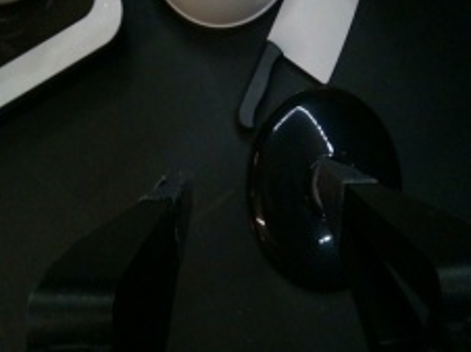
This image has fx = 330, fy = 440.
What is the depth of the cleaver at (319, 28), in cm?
22.5
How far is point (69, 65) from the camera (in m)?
0.192
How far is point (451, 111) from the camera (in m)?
0.232
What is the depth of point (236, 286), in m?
0.220
